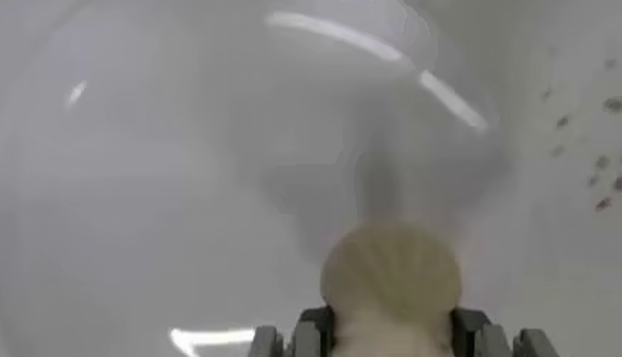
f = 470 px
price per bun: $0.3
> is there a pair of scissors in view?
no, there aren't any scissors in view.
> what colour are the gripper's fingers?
dark grey to black
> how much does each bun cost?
$0.3
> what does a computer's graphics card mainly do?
it renders the images and video that get shown on the screen.
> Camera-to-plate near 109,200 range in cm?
30.3cm
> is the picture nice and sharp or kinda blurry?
it's kinda blurry and low on fine detail.
